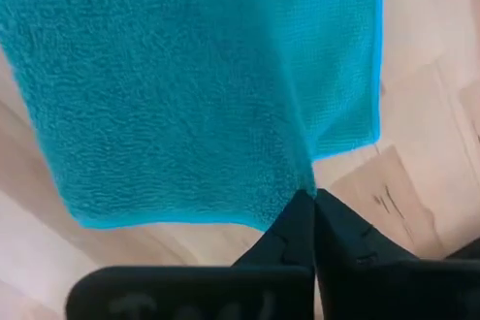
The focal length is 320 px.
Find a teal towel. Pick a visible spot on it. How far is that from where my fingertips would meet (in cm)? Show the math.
Where the fingertips would meet: at (307, 201), depth ≈ 10.9 cm
Teal towel: at (196, 73), depth ≈ 13.5 cm
Ahead = object depth - fingertip depth = 13.5 - 10.9 = 2.6 cm
Right of the fingertips ≈ -4.5 cm
Down from the fingertips ≈ -5.1 cm
Straight-line distance = sqrt(ahead^2 + right^2 + down^2) = sqrt(2.6^2 + (-4.5)^2 + (-5.1)^2) = 7.3 cm
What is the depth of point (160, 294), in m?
0.036
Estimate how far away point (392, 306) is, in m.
0.044
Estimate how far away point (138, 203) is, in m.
0.149
